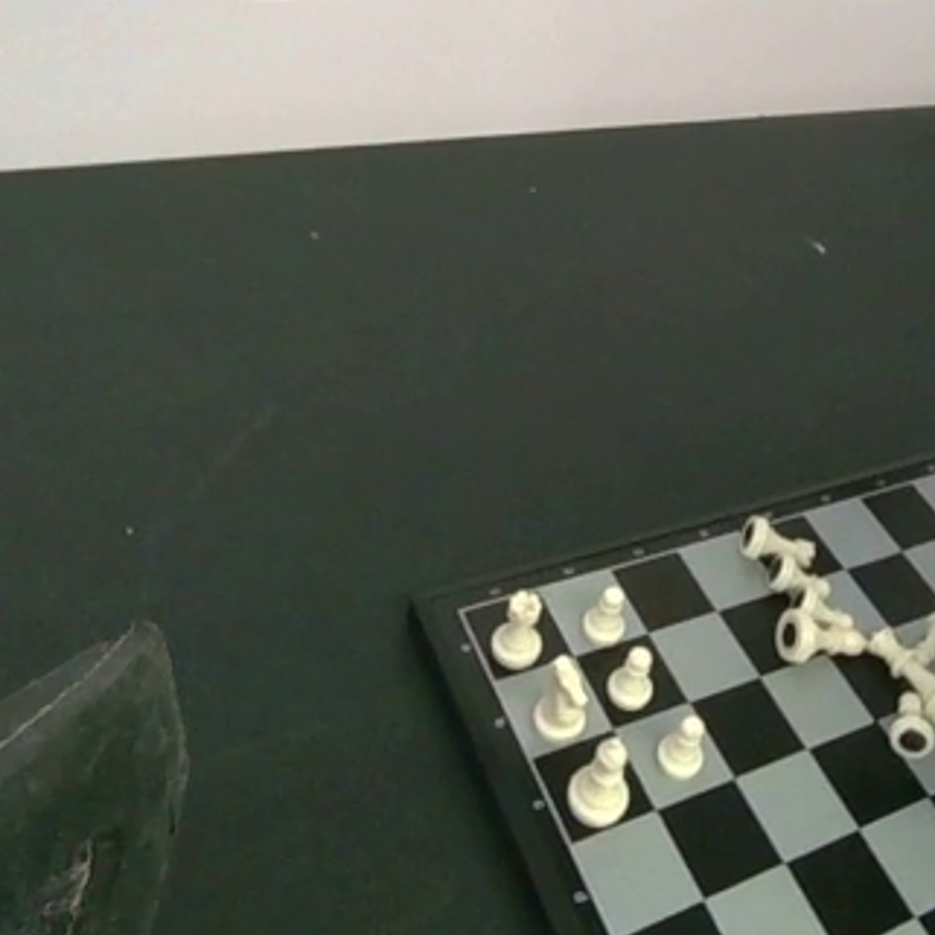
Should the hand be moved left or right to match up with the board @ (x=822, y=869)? right
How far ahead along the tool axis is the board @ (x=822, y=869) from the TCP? 185 millimetres
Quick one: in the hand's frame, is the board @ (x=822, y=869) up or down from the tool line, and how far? 251 millimetres down
